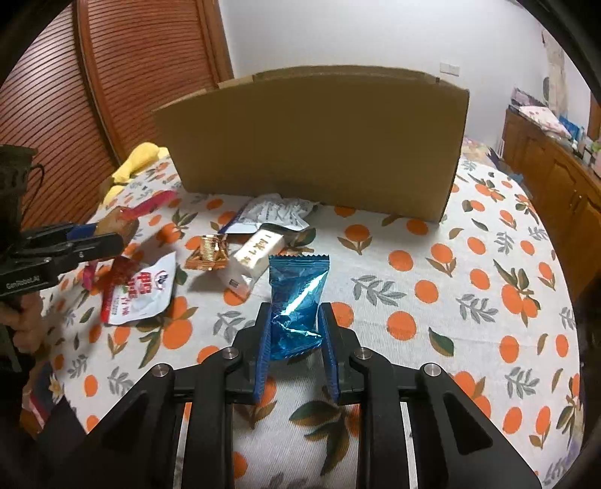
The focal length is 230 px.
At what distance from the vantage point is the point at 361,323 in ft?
0.442

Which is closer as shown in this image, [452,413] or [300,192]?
[452,413]

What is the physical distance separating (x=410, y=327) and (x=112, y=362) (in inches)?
8.80

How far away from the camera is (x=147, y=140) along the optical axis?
732mm

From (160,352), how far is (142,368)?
2.1 cm

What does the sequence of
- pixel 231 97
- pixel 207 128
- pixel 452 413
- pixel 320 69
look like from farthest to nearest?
pixel 320 69, pixel 207 128, pixel 231 97, pixel 452 413

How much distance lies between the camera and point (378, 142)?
0.152 meters

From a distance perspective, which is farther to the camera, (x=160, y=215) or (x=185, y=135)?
(x=160, y=215)

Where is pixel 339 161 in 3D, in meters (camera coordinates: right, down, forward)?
(0.037, -0.072, 0.178)

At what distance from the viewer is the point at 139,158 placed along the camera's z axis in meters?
0.564

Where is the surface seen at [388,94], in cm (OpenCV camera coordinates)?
(6.3, -10.4, 12.1)

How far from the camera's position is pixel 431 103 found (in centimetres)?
11.2

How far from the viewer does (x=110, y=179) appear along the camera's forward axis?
0.493 meters

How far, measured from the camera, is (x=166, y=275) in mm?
164

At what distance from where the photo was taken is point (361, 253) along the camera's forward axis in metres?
0.174

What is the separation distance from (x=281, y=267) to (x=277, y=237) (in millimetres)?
53

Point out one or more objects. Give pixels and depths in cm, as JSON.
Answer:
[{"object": "white bar wrapper", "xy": [254, 252], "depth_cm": 16.9}, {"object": "blue foil packet", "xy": [297, 301], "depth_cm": 11.4}, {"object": "crumpled white-and-grey packet", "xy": [276, 211], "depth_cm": 19.4}, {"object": "gold foil candy", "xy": [209, 254], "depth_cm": 15.8}]

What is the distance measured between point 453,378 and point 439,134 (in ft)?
0.528
